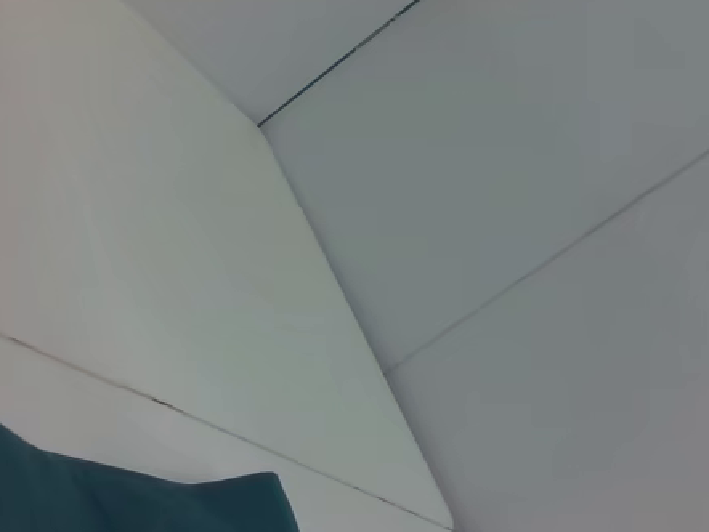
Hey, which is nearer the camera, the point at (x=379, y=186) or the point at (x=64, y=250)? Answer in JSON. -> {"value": "point at (x=64, y=250)"}
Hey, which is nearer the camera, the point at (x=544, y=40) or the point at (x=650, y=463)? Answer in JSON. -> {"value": "point at (x=650, y=463)"}
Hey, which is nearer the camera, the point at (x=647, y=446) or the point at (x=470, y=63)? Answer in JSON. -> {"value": "point at (x=647, y=446)"}
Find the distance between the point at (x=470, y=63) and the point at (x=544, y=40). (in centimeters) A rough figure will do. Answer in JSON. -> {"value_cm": 9}
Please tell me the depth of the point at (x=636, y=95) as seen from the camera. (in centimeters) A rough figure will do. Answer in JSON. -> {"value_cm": 101}
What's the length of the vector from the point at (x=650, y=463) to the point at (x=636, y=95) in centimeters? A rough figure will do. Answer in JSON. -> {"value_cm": 37}
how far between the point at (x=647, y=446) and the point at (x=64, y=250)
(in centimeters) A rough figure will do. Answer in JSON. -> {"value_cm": 58}
